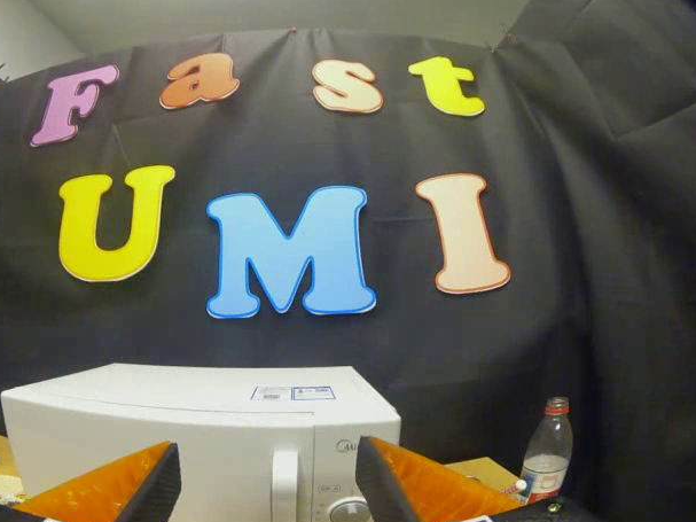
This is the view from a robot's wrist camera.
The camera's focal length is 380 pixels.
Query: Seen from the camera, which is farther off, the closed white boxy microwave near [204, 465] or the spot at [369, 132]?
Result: the spot at [369, 132]
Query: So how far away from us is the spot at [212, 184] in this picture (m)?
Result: about 0.802 m
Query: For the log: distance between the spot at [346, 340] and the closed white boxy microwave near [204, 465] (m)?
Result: about 0.487 m
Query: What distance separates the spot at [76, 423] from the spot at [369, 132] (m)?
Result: about 0.876 m
